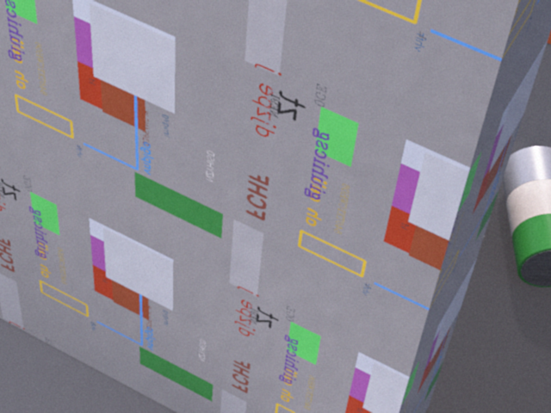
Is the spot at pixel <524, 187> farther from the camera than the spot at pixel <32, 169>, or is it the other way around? The spot at pixel <524, 187>
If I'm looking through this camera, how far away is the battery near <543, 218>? About 48cm
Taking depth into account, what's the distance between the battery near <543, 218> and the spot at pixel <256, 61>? About 21cm
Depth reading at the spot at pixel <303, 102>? About 30cm
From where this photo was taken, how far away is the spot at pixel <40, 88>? About 35cm
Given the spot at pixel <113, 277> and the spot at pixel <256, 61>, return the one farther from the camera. The spot at pixel <113, 277>
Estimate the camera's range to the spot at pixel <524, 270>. About 48cm
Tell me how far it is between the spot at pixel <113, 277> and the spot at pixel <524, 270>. About 17cm
